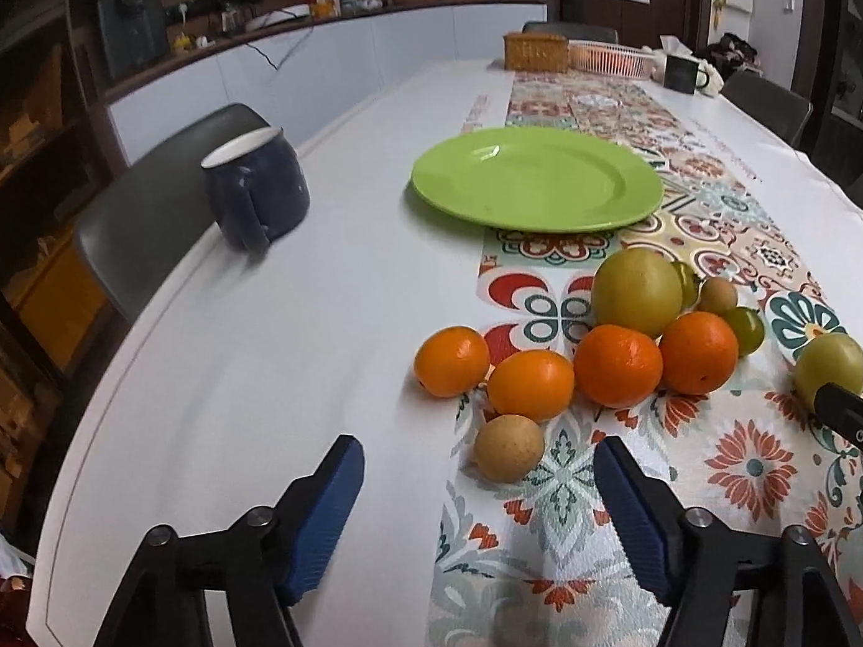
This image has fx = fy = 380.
Does moving the big yellow-green fruit seen at (x=636, y=291) leftward, as the camera sees it, eat into the gap between it and the dark blue mug?
yes

A robot reported the small brown fruit seen at (x=509, y=447) as the more distant object compared with the dark blue mug. Was that report accurate?
no

If detections are sorted by top-left-origin y in ascending order, which comes first, the dark blue mug or the big yellow-green fruit seen at (x=636, y=291)?
the dark blue mug

Which object has less sideways clearance from the picture's left border, the dark blue mug or the small brown fruit seen at (x=509, y=447)?
the dark blue mug

If you spun the picture half a turn, which of the dark blue mug or the small brown fruit seen at (x=509, y=447) would sit lower in the frame?
the dark blue mug

Moving straight at a fixed speed, which of the dark blue mug or the small brown fruit seen at (x=509, y=447) would take the camera fewer seconds to touch?
the small brown fruit

